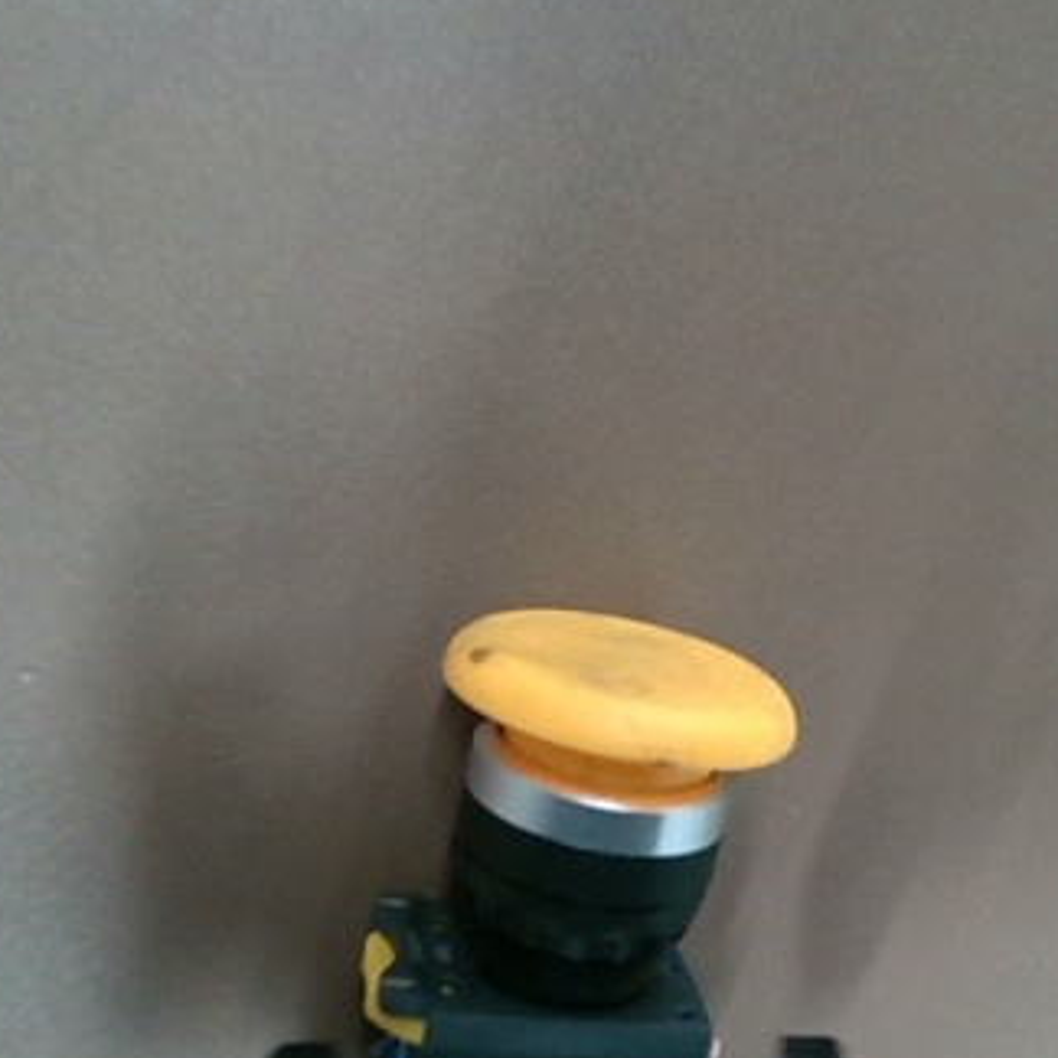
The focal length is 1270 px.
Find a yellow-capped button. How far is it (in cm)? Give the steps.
Position in the image: (612, 700)
Endpoints: (446, 665), (790, 741)
Size in pixels = √((790 - 446)² + (741 - 665)²) = 352 px
Actual size ≈ 3.6 cm
Depth = focal length · actual size / size in pixels = 1270 · 3.6 / 352 = 13.0 cm
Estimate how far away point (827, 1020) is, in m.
0.173
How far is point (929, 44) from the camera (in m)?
0.150
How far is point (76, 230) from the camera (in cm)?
13.2
